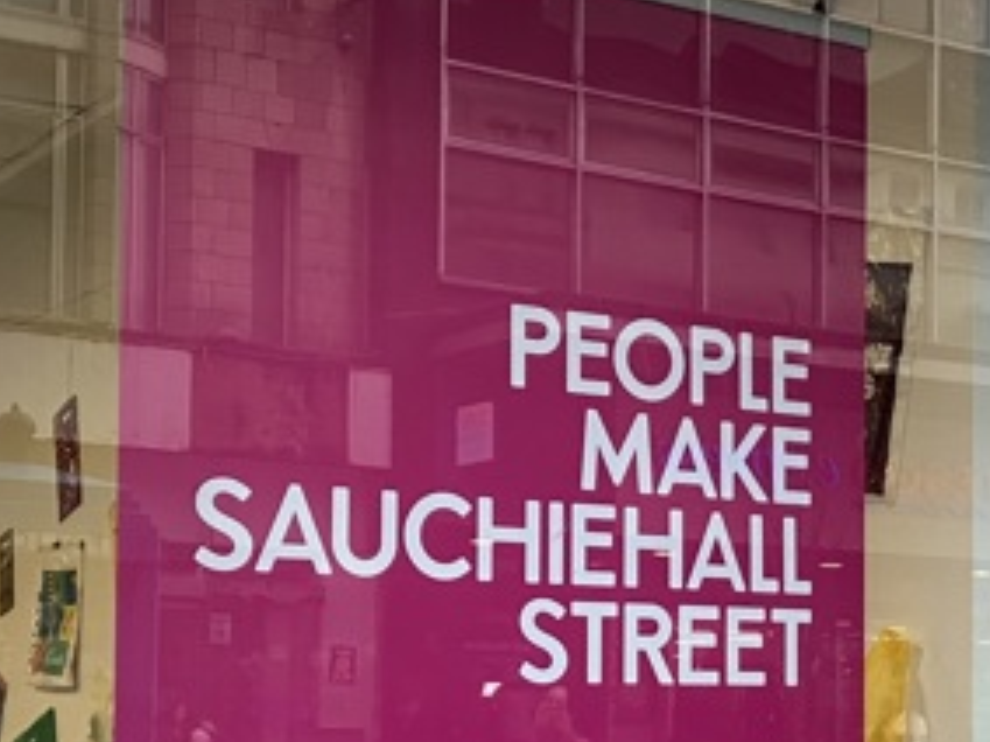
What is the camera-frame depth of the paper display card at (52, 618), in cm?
167.7
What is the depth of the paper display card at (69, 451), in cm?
163.7
